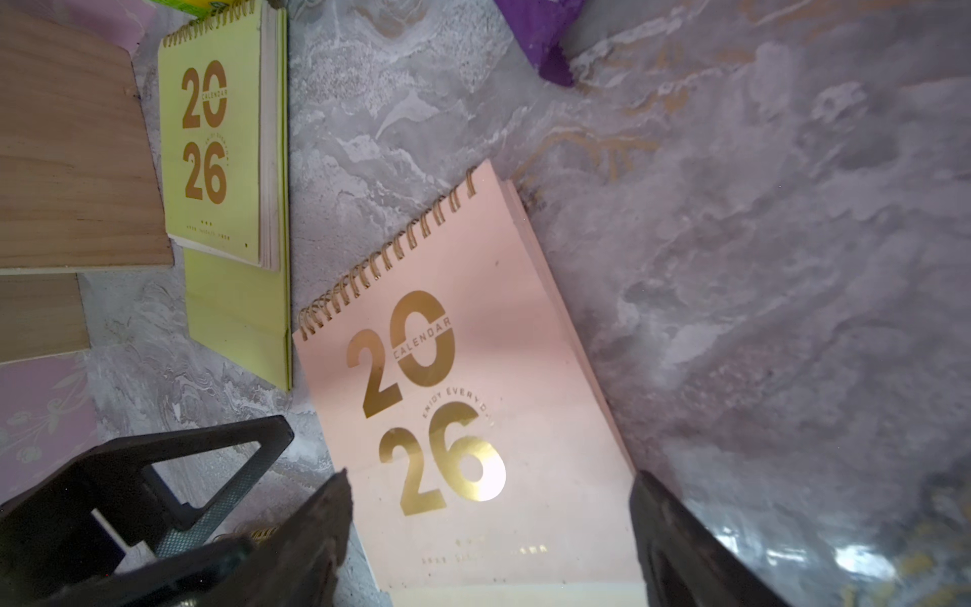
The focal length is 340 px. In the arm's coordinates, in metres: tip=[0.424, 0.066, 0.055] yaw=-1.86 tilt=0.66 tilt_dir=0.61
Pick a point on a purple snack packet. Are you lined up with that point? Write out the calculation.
Purple snack packet: pixel (537, 19)
Where the gripper would land if it went straight down: (527, 450)
Gap right in the image ≈ 0.005 m
Gap up in the image ≈ 0.124 m
Image right, in the arm's axes = (cos(yaw), sin(yaw)) = (cos(-1.86), sin(-1.86)) = (-0.285, -0.958)
Image up, in the arm's axes = (-sin(yaw), cos(yaw)) = (0.958, -0.285)
Move = gap right × image right + gap up × image up = 0.005 × (-0.285, -0.958) + 0.124 × (0.958, -0.285) = (0.117, -0.040) m
Target = tip + move = (0.424, 0.066) + (0.117, -0.040) = (0.541, 0.026) m
Length of the move = √(0.117² + (-0.040)²) = 0.124 m
Lined up (within 0.02 m)? 0.124 ≥ 0.02, so no
